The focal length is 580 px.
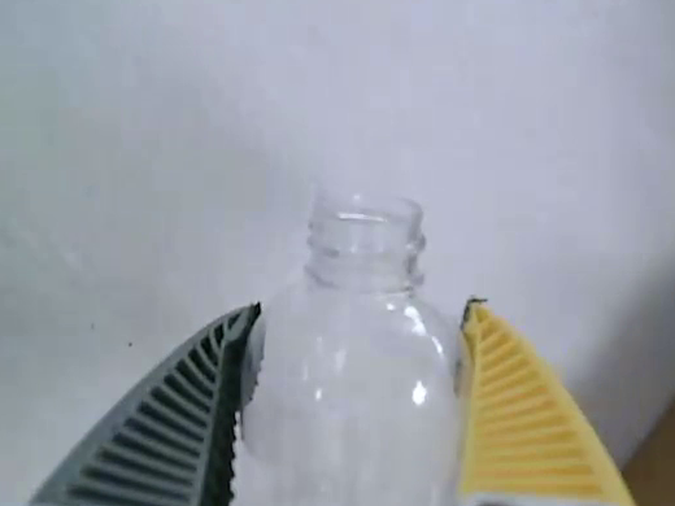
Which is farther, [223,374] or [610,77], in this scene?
[610,77]

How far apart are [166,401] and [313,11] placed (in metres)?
0.189

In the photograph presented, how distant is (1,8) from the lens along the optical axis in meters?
0.196

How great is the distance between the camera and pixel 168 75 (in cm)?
20.9

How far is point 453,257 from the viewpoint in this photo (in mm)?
224

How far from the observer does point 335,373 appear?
0.334 feet

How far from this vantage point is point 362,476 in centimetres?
10.0

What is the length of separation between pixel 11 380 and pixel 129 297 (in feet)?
0.127

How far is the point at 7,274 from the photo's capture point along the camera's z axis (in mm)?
174

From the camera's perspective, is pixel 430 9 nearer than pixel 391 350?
No

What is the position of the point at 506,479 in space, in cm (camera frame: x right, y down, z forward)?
(2.4, 3.2, 8.5)

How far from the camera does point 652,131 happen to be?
0.276 m

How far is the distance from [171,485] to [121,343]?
0.105 meters

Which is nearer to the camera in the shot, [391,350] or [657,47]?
[391,350]

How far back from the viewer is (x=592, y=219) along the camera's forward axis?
0.819 feet

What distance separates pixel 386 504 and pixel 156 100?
15.9 centimetres

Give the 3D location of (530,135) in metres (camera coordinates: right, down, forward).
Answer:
(0.083, -0.051, 0.253)

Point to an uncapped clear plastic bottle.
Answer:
(361, 419)
